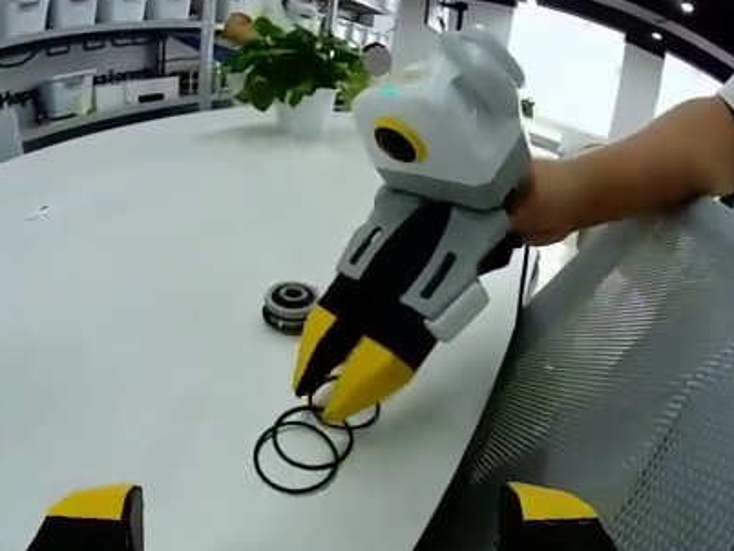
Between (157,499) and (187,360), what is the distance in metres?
0.101

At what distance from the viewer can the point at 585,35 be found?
13.521 feet

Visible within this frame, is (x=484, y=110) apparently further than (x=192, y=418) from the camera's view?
No

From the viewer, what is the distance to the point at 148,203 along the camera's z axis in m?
0.441

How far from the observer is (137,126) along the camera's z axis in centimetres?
96.2

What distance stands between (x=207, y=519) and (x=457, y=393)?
6.79 inches

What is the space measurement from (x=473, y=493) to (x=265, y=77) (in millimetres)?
905

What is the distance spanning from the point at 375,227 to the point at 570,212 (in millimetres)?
122

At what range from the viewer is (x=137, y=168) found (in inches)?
22.67

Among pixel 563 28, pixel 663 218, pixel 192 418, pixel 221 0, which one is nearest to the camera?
pixel 192 418

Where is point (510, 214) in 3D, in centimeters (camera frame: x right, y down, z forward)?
(7.6, -3.4, 19.5)

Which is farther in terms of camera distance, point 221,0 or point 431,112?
point 221,0

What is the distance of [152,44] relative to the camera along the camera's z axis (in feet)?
7.273

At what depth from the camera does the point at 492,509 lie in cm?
16.9

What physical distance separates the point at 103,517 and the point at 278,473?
117 millimetres

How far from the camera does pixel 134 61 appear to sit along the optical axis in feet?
7.063

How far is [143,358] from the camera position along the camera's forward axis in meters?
0.221

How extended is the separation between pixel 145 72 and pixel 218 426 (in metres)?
3.086

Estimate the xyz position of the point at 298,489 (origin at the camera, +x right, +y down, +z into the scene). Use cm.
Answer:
(-3.3, 10.5, 16.6)

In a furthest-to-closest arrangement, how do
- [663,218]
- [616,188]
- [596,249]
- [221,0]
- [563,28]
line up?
[563,28]
[221,0]
[596,249]
[663,218]
[616,188]

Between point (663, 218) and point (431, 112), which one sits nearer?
point (431, 112)

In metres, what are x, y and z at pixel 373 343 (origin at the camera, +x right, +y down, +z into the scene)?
(0.003, 0.032, 0.178)

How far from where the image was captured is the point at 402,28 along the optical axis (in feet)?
16.524
